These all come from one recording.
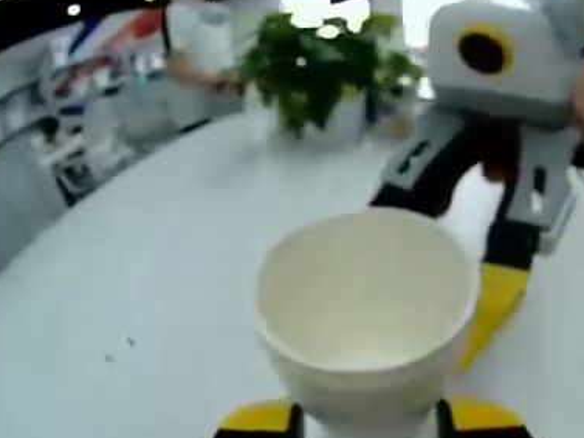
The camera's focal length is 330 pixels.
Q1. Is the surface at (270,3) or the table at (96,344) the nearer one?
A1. the table at (96,344)

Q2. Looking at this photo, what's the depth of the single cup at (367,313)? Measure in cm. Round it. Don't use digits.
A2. twelve centimetres

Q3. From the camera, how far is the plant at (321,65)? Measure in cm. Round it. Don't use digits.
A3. fifty-four centimetres

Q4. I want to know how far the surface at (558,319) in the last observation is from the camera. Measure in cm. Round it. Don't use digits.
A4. twenty-one centimetres

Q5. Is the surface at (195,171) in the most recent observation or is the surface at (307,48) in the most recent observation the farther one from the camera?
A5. the surface at (195,171) in the most recent observation

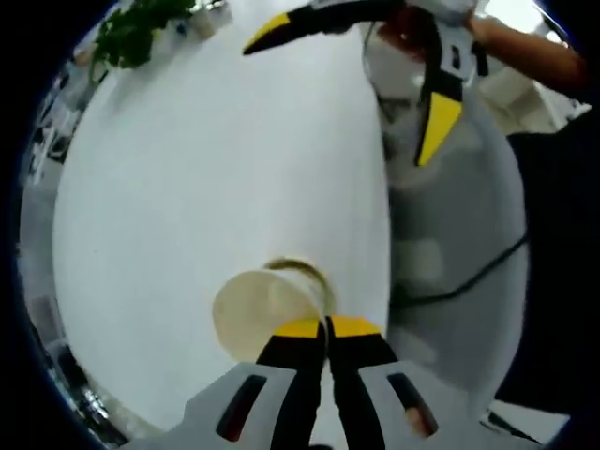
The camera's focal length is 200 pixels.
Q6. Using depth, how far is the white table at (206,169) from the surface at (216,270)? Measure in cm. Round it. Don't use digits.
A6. fifteen centimetres

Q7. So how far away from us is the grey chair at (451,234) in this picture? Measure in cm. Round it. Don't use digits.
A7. twenty-two centimetres

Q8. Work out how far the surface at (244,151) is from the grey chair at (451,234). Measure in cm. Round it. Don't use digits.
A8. thirty-one centimetres

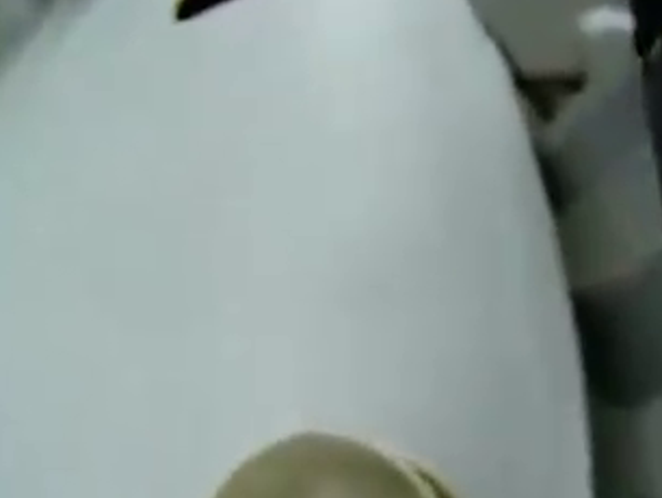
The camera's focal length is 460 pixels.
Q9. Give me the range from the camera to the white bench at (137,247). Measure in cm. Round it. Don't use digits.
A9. twenty-nine centimetres

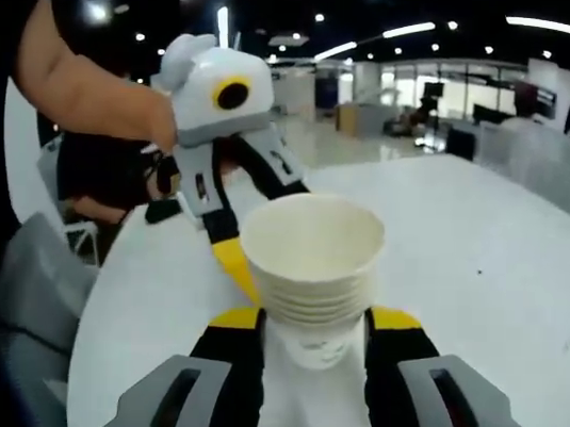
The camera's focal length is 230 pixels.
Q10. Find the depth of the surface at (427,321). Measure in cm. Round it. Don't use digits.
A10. nineteen centimetres

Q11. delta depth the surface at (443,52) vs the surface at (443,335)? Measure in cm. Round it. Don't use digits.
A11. three hundred twenty-three centimetres

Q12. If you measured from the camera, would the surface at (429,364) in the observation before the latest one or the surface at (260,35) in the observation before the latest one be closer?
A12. the surface at (429,364) in the observation before the latest one

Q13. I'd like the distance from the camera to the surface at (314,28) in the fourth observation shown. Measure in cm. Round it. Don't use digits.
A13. three hundred seventy-five centimetres

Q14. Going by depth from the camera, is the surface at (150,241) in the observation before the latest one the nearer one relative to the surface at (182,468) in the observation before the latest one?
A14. no

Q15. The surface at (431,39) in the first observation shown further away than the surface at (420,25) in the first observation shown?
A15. no

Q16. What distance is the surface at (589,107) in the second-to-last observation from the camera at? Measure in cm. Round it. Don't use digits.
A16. twenty-five centimetres

